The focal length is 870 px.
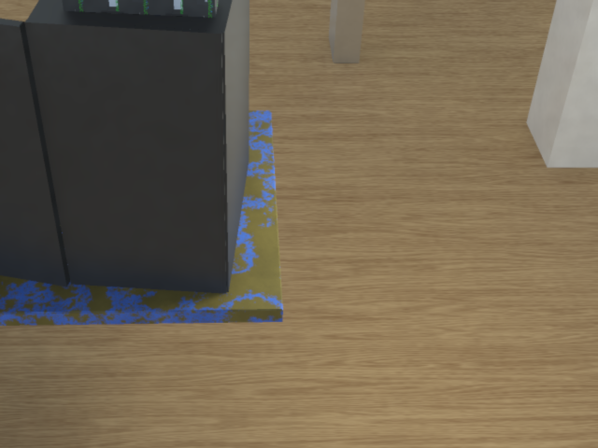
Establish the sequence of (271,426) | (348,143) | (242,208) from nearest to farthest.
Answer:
(242,208)
(271,426)
(348,143)

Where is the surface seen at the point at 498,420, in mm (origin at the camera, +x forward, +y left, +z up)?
(2021, -462, -456)

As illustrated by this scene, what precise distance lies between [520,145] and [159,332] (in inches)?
55.18

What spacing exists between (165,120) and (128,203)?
0.163 m

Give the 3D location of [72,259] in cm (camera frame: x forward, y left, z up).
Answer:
(137.5, 35.7, -5.7)

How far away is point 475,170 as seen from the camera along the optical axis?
2.774 meters

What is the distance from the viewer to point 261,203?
1.588 meters

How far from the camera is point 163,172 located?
125.5 cm

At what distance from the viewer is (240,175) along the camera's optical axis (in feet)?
4.940

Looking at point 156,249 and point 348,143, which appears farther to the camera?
point 348,143

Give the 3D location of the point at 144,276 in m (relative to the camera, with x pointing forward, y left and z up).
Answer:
(1.391, 0.247, -0.084)

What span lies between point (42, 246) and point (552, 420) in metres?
1.268

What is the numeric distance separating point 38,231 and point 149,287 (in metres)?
0.195

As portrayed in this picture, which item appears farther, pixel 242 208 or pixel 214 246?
pixel 242 208

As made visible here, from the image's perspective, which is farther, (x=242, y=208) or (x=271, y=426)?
(x=271, y=426)

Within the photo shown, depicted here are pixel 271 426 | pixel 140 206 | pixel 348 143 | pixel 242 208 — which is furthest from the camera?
pixel 348 143

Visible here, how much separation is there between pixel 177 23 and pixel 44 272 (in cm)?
49.2

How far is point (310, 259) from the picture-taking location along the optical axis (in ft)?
7.943

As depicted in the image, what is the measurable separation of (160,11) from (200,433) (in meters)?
1.112

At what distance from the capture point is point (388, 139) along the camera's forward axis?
2.888m

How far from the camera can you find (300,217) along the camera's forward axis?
2.560 metres

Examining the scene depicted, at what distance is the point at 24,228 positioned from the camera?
1.334 m

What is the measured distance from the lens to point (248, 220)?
155.0 cm
